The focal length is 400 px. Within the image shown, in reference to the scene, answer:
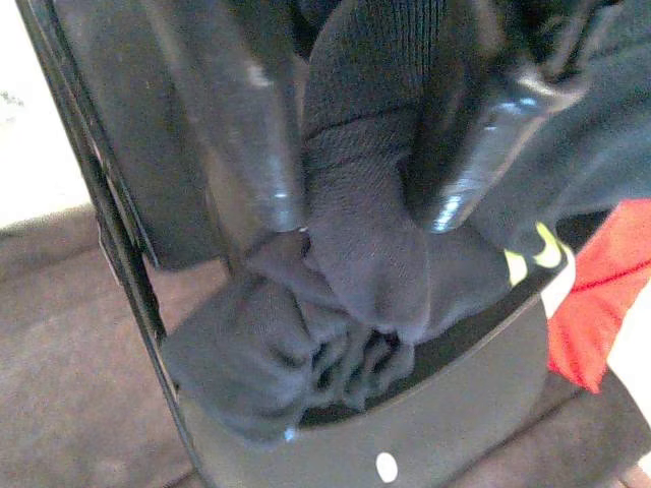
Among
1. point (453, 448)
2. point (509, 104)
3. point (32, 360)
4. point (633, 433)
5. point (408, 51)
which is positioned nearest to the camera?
point (509, 104)

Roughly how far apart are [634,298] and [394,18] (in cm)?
91.8

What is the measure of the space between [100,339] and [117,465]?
18.1 cm

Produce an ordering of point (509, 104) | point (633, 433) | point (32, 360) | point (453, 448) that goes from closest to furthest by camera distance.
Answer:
point (509, 104) → point (453, 448) → point (32, 360) → point (633, 433)

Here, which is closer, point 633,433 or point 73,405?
point 73,405

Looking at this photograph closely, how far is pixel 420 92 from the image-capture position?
88 mm

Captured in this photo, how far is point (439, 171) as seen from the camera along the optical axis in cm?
8.0

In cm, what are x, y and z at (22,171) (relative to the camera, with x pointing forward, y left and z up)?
(64.3, 49.1, 12.5)

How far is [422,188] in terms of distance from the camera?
88 mm

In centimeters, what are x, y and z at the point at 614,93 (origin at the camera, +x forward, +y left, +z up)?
(10.1, -7.3, 4.0)

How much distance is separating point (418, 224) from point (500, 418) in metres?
0.357

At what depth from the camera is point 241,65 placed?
2.23 inches

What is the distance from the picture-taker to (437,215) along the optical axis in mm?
91

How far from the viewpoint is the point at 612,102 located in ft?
0.338

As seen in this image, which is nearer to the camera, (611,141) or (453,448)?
(611,141)

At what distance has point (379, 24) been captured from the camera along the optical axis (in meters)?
0.087

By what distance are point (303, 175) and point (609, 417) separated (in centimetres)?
124.4

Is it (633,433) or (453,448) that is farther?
(633,433)

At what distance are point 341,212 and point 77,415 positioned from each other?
0.592 m

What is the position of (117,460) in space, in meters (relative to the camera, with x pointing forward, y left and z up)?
(0.560, 0.296, -0.299)

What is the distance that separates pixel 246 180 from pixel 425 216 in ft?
0.135

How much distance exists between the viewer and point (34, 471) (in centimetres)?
49.5

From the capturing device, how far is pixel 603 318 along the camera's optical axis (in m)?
0.788
